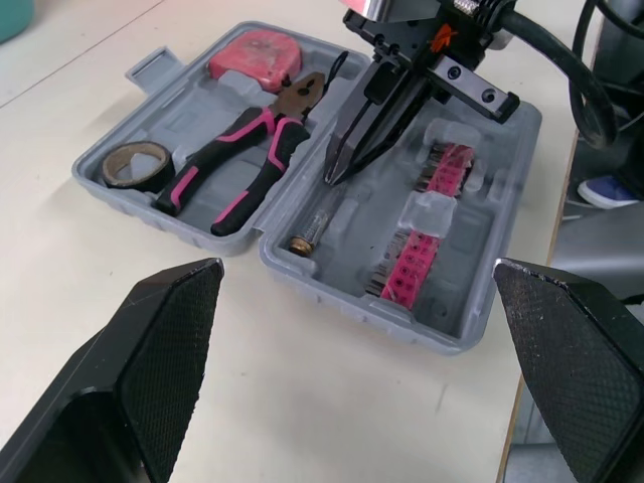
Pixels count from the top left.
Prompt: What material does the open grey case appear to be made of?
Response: The open grey case appears to be made of moulded plastic.

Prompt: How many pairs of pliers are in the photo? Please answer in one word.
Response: One

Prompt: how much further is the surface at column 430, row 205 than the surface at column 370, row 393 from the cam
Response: It's 1.8 inches farther away.

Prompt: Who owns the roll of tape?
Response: The photo cannot tell.

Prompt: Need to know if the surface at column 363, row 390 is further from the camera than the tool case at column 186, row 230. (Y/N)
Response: N

